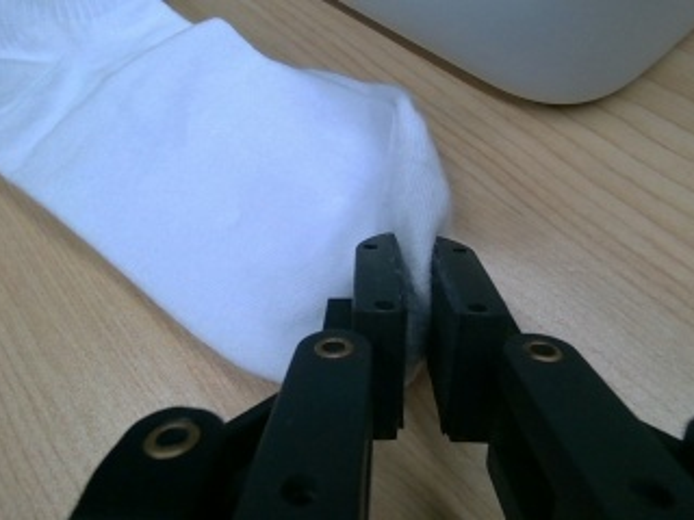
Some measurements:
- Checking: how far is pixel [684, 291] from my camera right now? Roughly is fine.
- Seen from the camera, pixel [684, 291] lies at a depth of 11 centimetres.
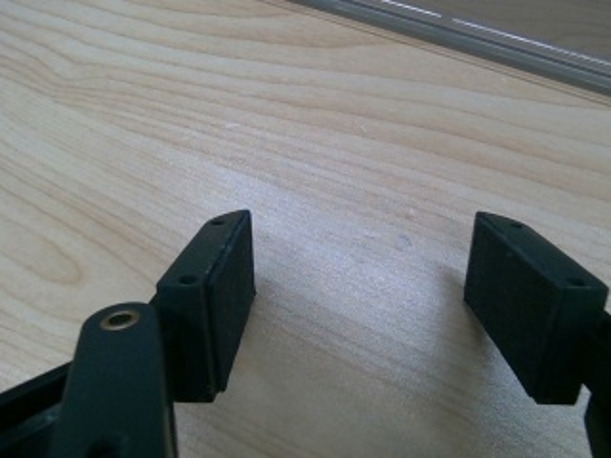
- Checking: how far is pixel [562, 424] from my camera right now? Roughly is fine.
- Seen from the camera, pixel [562, 424] lies at a depth of 9 centimetres.
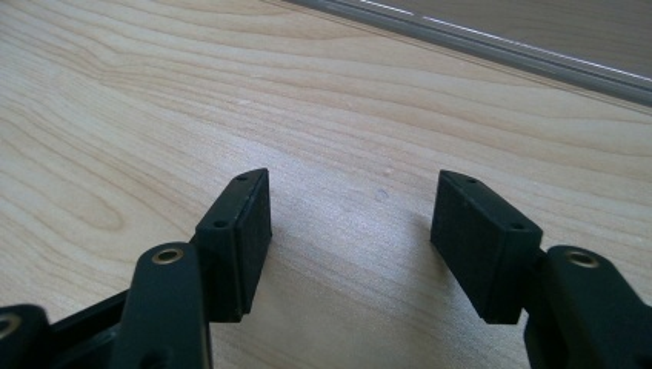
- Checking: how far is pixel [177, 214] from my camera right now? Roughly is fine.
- Seen from the camera, pixel [177, 214] lies at a depth of 11 centimetres.
